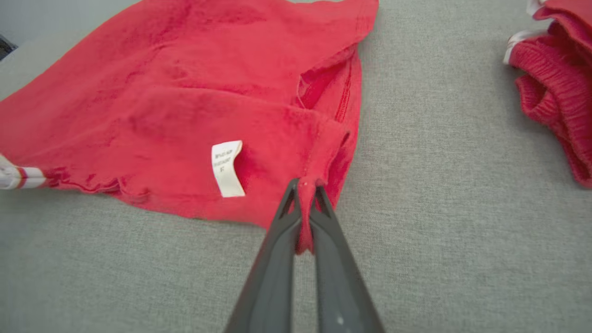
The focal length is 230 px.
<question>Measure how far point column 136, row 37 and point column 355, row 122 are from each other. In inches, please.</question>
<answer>11.2 inches</answer>
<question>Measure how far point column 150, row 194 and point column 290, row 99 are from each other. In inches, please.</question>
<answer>5.5 inches</answer>
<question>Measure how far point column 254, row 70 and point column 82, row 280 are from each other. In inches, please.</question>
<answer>9.1 inches</answer>
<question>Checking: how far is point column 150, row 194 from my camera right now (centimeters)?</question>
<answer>18.3 centimeters</answer>
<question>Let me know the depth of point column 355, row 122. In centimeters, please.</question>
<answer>17.0 centimeters</answer>
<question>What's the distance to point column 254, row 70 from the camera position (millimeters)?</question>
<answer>225 millimeters</answer>
